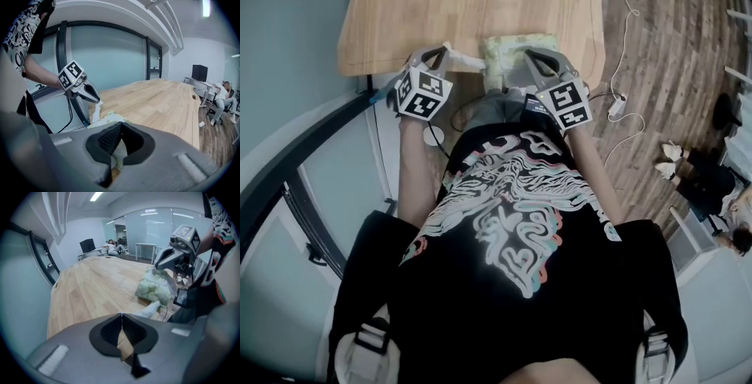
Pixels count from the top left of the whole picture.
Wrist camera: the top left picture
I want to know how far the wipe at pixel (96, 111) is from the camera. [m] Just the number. 0.252
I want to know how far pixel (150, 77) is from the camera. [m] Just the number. 1.630
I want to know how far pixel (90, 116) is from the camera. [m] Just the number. 0.252
